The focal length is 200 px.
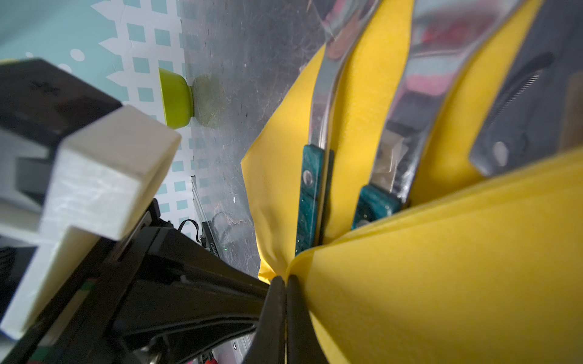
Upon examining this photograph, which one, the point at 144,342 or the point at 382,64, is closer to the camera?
the point at 382,64

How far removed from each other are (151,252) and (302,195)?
0.086 m

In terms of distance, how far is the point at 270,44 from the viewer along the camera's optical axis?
0.395 ft

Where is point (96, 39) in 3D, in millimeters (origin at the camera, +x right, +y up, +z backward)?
(-394, 261, -422)

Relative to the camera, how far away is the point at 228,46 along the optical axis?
0.605 ft

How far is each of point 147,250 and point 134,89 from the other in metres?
0.520

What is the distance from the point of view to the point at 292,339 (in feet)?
0.200

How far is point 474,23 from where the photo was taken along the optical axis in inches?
1.63

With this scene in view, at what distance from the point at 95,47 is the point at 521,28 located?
2.064 ft

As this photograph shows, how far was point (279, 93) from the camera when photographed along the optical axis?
4.69 inches

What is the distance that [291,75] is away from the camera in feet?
0.349

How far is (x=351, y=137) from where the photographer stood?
0.238 ft

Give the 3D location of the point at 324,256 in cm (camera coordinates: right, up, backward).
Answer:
(1.4, -2.8, -7.4)

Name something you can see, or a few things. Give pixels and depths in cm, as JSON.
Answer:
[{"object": "lime-green bowl", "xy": [176, 97], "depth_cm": 38.1}, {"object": "utensils", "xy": [311, 189], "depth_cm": 8.5}]

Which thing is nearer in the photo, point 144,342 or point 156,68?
point 144,342

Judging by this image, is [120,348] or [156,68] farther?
[156,68]

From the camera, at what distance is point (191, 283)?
114 mm

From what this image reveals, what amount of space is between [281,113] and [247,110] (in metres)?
0.060
